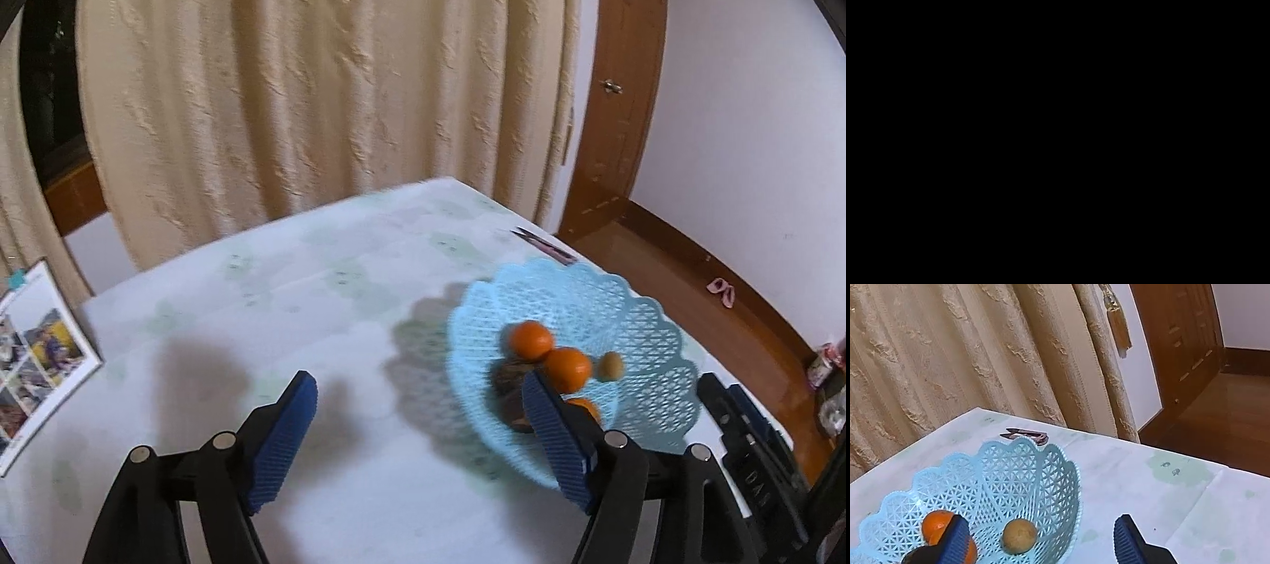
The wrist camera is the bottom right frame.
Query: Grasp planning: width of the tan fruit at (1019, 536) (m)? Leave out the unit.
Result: 0.026
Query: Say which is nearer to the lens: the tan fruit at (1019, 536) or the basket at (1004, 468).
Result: tan fruit
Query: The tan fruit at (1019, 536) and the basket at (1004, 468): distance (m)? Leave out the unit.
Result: 0.082
